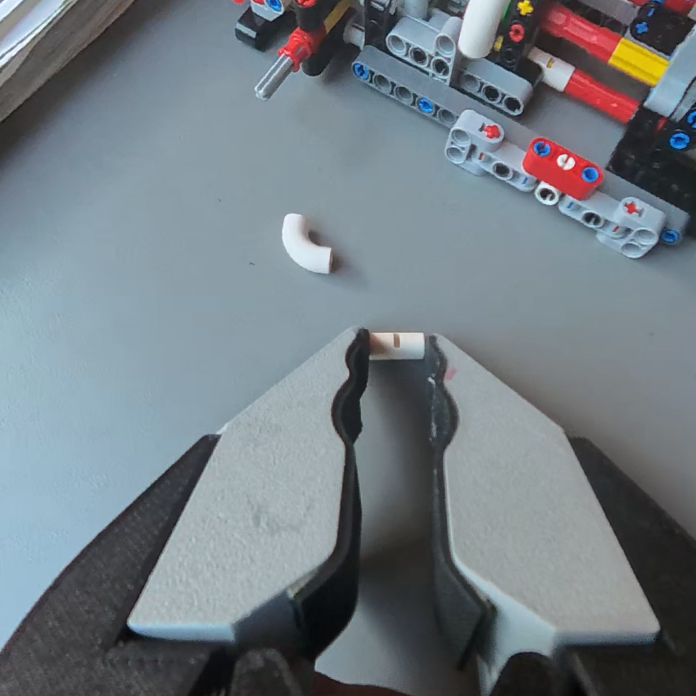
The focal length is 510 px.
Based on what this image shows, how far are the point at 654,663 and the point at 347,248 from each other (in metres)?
0.134

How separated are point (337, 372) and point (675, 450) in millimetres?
107

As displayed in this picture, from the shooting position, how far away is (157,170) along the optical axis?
174mm

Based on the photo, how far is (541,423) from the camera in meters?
0.094

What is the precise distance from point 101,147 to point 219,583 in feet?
0.508

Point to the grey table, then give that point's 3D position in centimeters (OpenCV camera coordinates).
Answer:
(51,370), at (-8.2, 0.7, 15.4)

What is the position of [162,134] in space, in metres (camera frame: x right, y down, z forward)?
(-0.058, -0.068, 0.178)

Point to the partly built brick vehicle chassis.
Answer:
(582, 52)

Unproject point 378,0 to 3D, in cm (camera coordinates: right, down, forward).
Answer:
(1.0, -10.3, 16.2)

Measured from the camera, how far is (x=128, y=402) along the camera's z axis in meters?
0.151

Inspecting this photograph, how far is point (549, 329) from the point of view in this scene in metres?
0.155

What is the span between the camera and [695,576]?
64mm

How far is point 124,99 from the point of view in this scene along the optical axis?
7.18 inches

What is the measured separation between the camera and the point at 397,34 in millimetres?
166

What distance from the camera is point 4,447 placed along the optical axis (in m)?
0.147
